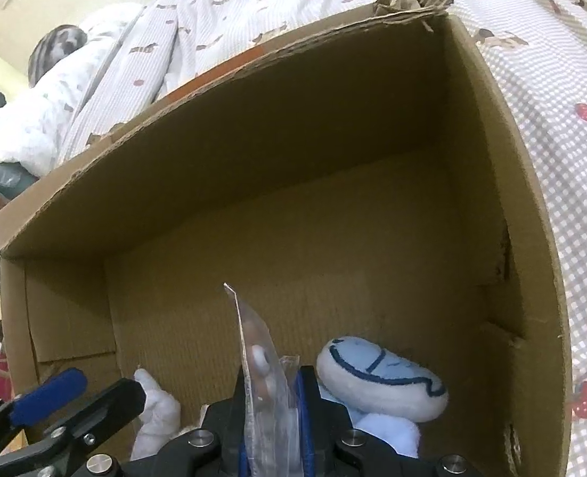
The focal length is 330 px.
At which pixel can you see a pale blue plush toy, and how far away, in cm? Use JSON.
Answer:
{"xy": [382, 383], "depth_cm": 12.4}

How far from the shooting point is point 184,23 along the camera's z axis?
689 millimetres

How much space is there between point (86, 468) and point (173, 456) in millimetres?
23

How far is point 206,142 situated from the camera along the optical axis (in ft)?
0.426

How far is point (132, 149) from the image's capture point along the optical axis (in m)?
0.118

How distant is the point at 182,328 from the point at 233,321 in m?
0.043

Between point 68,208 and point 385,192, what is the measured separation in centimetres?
17.2

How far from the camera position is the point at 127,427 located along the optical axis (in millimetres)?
211

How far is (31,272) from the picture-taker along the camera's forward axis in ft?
0.604

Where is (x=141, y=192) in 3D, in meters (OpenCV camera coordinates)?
(-0.078, -0.026, 0.157)

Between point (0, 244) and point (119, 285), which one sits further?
point (119, 285)

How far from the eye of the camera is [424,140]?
155mm

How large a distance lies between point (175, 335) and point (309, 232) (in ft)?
0.394

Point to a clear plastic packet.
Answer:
(265, 457)

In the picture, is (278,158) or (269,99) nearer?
(269,99)

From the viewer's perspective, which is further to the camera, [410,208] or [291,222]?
[291,222]

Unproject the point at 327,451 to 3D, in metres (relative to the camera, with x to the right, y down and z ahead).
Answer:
(0.009, 0.051, 0.067)

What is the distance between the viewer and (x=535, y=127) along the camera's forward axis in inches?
7.05

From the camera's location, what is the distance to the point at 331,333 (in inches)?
6.82
